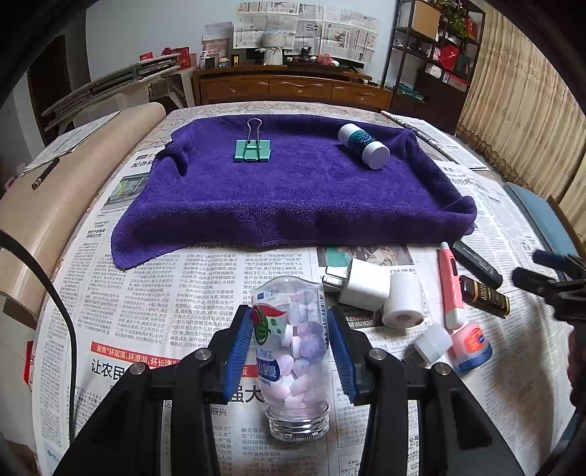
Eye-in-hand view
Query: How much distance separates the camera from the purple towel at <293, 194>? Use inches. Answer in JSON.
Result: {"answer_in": 8}
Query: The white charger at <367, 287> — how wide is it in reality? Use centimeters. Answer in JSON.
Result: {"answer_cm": 3}
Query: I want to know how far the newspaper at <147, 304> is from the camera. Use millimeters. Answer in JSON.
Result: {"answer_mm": 142}
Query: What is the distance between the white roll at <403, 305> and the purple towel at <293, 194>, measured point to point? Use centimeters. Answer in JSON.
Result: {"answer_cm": 14}
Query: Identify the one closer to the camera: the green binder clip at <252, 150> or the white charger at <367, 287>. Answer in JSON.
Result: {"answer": "white charger"}
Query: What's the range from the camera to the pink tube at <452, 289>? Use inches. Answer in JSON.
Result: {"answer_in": 6}
